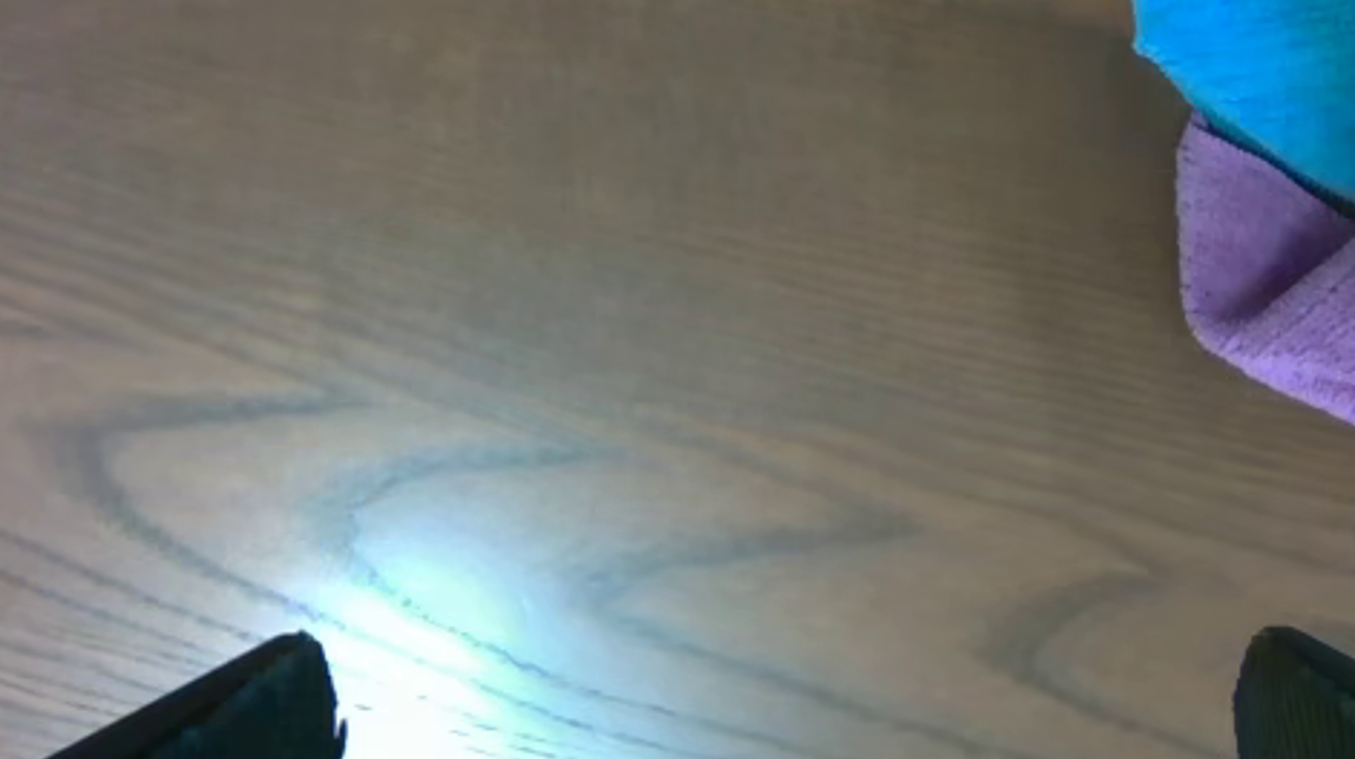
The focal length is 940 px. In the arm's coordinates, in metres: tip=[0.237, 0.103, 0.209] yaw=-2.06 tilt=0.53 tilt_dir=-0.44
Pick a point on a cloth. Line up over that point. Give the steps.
Cloth: pixel (1350, 27)
Going straight down, the gripper lands at: (795, 532)
Error right in the image ~ 0.160 m
Error up in the image ~ 0.150 m
Image right, in the arm's axes = (cos(yaw), sin(yaw)) = (cos(-2.06), sin(-2.06)) = (-0.470, -0.883)
Image up, in the arm's axes = (-sin(yaw), cos(yaw)) = (0.883, -0.470)
Move = error right * image right + error up * image up = 0.160 * (-0.470, -0.883) + 0.150 * (0.883, -0.470) = (0.057, -0.212) m
New position = tip + move = (0.237, 0.103) + (0.057, -0.212) = (0.294, -0.109) m
Distance to move = sqrt(0.057**2 + (-0.212)**2) = 0.220 m
Lined up to begin with (within 0.02 m)? 0.220 >= 0.02, so no
